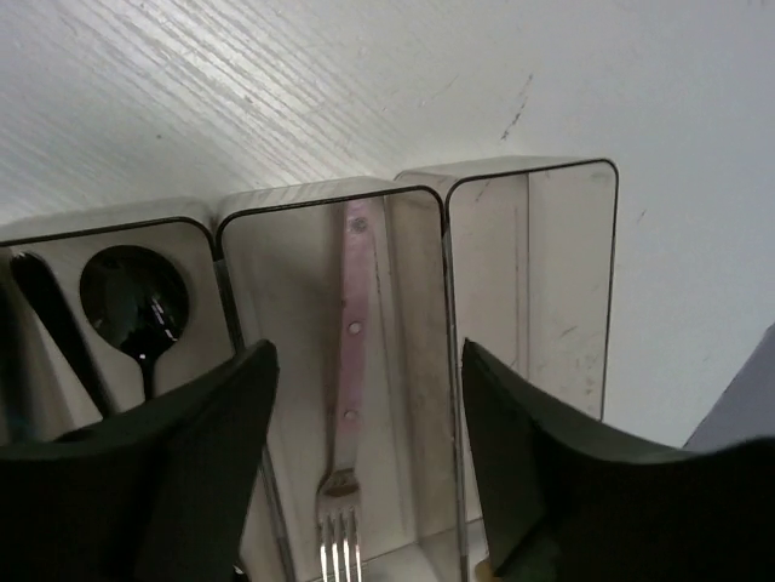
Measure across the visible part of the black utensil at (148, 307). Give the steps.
Real span ≈ 3.8 cm
Edges: (105, 339), (183, 282)
Apparent span = √((183 - 105)² + (339 - 282)²) = 97 px
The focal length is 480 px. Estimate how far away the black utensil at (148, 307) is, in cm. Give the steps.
Depth = focal length × real span / apparent span = 480 × 3.8 / 97 = 18.8 cm
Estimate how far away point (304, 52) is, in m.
0.191
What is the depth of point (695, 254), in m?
0.301
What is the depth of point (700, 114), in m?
0.268
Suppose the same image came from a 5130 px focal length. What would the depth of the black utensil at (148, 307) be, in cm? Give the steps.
Depth = focal length × real span / apparent span = 5130 × 3.8 / 97 = 201.0 cm
